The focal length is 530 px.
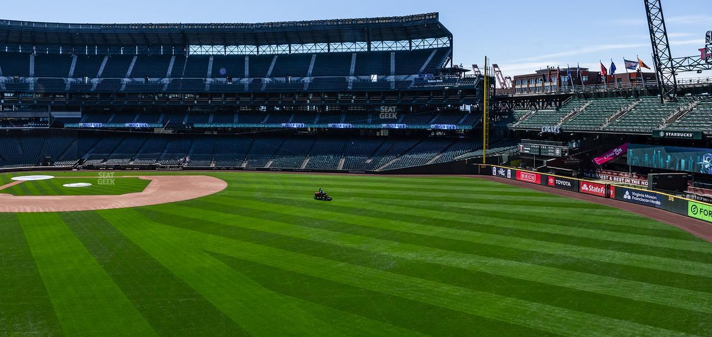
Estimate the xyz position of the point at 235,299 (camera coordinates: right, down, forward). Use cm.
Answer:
(-407, 429, 1736)

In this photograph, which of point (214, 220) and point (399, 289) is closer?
point (399, 289)

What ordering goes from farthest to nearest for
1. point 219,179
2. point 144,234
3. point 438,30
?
point 438,30, point 219,179, point 144,234

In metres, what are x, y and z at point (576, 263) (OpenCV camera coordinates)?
(8.37, 3.68, 24.05)

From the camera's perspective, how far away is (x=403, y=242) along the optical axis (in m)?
26.2

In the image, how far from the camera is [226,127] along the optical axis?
243ft

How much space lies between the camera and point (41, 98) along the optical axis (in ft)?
225

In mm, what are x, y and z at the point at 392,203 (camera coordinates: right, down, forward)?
(2049, 2260, 37598)

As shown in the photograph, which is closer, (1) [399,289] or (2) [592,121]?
(1) [399,289]

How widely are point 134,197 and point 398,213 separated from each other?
19.9m

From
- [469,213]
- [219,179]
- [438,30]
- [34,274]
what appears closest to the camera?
[34,274]

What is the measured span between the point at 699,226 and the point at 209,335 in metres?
29.1

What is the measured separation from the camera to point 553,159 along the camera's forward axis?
57319mm

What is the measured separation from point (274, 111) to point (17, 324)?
64.4 metres

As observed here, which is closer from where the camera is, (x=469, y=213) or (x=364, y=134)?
(x=469, y=213)

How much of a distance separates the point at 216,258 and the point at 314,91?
57616mm

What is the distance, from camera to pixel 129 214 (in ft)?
102

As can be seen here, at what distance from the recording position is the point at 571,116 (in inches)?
2483

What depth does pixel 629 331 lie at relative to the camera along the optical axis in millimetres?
17442

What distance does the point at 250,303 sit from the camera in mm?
17090

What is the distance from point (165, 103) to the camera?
7434 cm

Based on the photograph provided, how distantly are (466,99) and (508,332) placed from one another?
60.1 metres

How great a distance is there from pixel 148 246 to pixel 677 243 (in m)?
24.5
